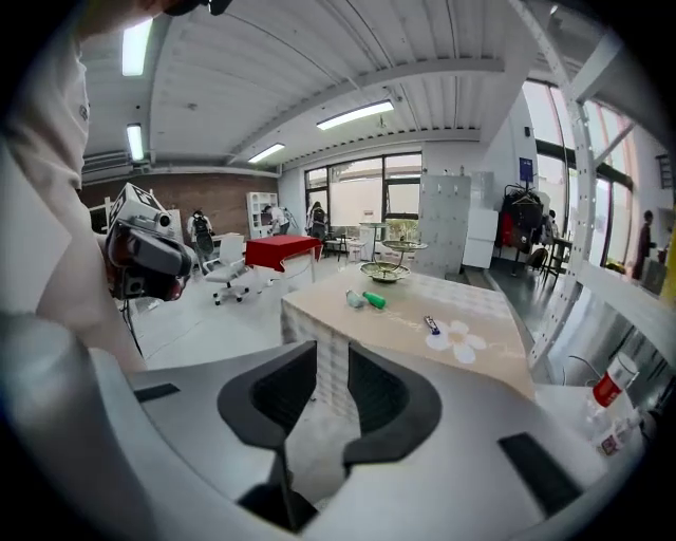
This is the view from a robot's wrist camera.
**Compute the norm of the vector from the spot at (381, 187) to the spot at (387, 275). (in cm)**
361.8 cm.

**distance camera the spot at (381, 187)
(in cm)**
364.3 cm.

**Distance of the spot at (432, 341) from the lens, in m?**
0.359 m.

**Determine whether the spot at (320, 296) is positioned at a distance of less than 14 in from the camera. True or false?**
False.

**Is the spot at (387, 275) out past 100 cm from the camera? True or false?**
False.

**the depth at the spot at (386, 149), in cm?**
307.1 cm.

